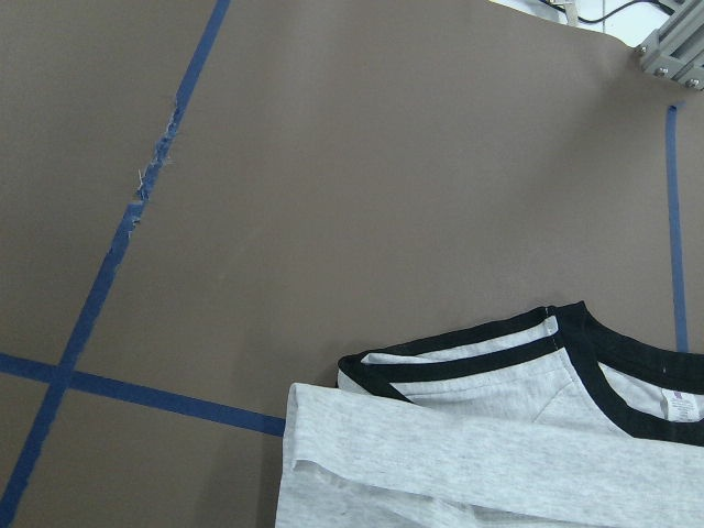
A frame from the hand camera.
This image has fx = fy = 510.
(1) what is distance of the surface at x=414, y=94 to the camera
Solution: About 40.9 cm
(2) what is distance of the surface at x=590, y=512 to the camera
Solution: About 31.6 cm
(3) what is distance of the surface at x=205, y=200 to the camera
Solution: About 34.1 cm
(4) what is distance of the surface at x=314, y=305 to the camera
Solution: About 33.0 cm
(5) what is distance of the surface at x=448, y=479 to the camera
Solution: About 29.8 cm
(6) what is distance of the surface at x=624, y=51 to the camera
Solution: About 47.5 cm
